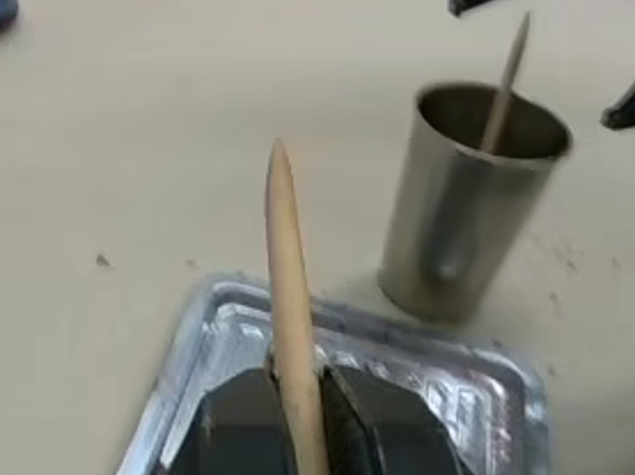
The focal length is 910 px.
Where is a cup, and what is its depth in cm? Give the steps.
Location: (471, 198)
Edges: (390, 300), (512, 92)
Span in pixels = sqrt((512 - 390)^2 + (300 - 92)^2) = 241 px
Physical span: about 9.8 cm
Distance = focal length * physical span / span in pixels = 910 * 9.8 / 241 = 37.0 cm
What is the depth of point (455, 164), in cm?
34.1
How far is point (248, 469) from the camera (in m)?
0.07
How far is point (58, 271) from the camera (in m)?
0.37
